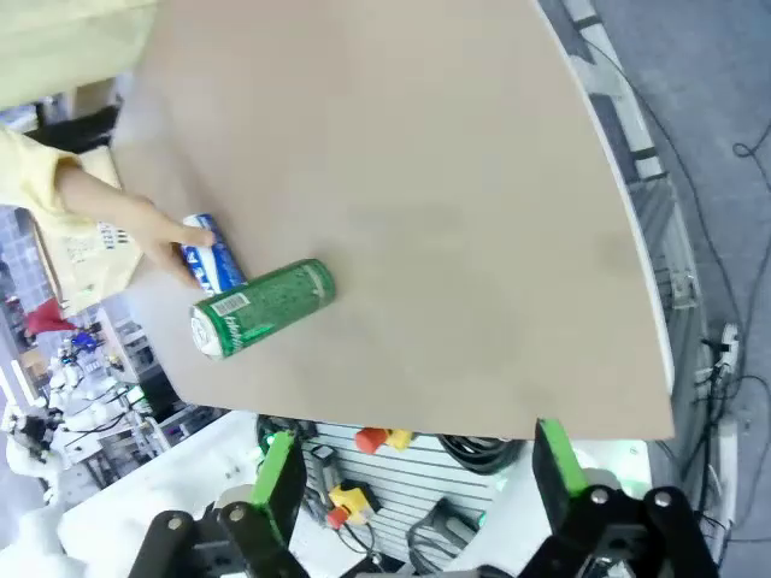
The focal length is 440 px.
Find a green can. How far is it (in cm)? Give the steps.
Position in the image: (263, 307)
Edge pixels: (251, 280), (273, 332)
Size in pixels = sqrt((273 - 251)^2 + (332 - 280)^2) = 56 px
Real size ≈ 4.7 cm
Depth = focal length * real size / size in pixels = 440 * 4.7 / 56 = 36.9 cm
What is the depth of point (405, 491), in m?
0.712
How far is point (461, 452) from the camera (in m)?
0.525
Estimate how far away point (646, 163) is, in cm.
78.1
